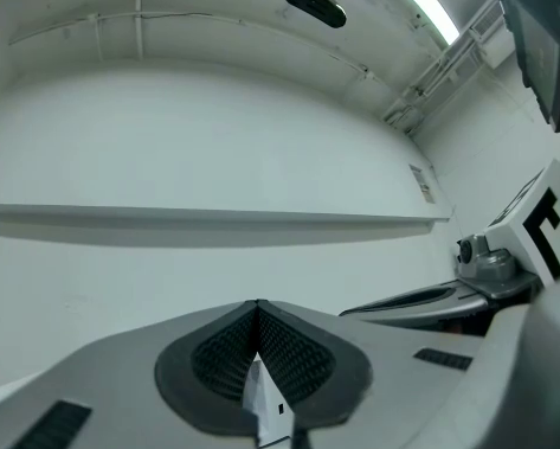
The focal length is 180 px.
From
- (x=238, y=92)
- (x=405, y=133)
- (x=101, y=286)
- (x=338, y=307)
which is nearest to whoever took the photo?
(x=101, y=286)

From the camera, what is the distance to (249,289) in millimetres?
836

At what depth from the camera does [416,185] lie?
181.3cm

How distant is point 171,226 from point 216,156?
431mm

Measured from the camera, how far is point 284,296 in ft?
2.956

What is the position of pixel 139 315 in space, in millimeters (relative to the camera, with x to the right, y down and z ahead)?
(-590, 407, 579)

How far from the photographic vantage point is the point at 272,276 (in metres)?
0.911

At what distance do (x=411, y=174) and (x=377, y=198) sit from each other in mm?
1019

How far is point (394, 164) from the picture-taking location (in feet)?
5.686

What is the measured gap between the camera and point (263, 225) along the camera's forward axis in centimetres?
98.9

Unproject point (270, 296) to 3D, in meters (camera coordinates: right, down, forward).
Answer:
(-0.041, 0.364, 0.868)

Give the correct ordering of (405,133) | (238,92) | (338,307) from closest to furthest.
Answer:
(338,307)
(238,92)
(405,133)

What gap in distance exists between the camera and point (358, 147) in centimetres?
149.8

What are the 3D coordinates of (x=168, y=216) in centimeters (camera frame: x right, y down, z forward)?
(-52.1, -3.7, 73.7)

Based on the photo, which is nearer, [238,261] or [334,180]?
[238,261]

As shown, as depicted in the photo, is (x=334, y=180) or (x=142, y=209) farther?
(x=334, y=180)

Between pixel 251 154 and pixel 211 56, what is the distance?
118.9 cm

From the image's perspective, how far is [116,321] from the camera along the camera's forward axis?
1.714ft

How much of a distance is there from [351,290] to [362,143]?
1.313 m

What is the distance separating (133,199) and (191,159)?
0.346 m

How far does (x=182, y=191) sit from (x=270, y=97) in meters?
1.096

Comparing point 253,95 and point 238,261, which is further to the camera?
point 253,95

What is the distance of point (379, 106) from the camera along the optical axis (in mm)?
1965
